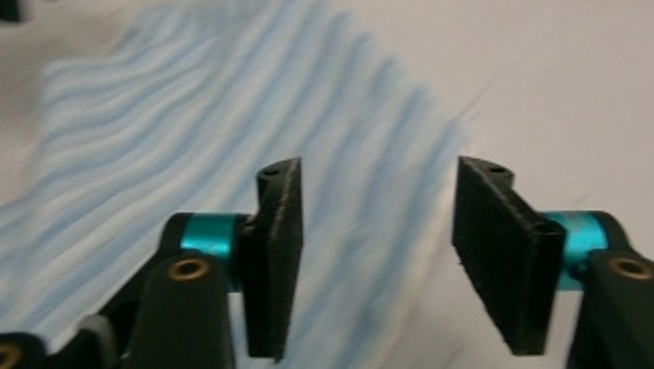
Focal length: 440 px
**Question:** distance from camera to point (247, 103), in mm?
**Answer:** 225 millimeters.

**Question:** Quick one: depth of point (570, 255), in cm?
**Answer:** 7.5 centimeters.

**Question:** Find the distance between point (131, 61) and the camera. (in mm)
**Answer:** 276 millimeters.

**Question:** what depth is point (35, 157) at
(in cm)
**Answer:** 23.9 centimeters.

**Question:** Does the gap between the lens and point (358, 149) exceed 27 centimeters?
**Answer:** No.

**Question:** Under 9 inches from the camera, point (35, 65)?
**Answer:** No.

